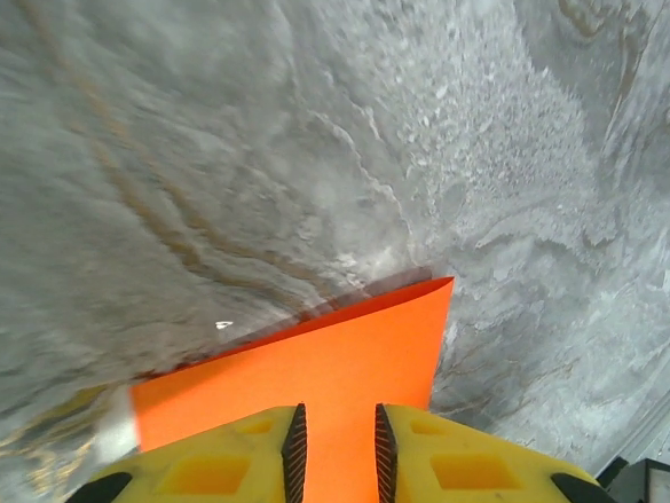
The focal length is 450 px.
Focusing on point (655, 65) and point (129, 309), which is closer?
point (129, 309)

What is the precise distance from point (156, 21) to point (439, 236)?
0.093m

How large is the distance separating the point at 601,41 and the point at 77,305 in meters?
0.174

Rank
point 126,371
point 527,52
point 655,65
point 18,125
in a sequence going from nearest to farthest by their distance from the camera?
point 18,125, point 126,371, point 527,52, point 655,65

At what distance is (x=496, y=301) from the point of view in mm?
171

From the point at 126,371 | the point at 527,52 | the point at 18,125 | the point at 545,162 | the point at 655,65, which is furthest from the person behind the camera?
the point at 655,65

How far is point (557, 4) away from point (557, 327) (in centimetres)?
14.8

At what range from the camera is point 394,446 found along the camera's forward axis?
0.228ft

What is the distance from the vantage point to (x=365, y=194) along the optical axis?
4.34 inches

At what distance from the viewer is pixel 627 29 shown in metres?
0.159

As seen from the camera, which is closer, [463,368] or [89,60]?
[89,60]

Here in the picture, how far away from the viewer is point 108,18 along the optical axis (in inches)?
2.60

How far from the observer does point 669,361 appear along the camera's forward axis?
0.439 m

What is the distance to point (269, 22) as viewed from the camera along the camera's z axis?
8.1cm

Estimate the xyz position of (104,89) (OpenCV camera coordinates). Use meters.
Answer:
(-0.035, -0.025, 0.069)

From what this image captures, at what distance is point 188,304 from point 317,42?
0.058 m

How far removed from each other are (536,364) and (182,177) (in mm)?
202

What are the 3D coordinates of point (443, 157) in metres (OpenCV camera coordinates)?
(0.030, -0.026, 0.123)

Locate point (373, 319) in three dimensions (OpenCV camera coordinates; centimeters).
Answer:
(1.1, 1.9, 12.6)

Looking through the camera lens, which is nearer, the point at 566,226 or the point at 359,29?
the point at 359,29

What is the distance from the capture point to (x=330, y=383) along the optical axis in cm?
12.6

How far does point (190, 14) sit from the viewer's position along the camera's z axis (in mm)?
73

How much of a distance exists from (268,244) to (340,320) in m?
0.033
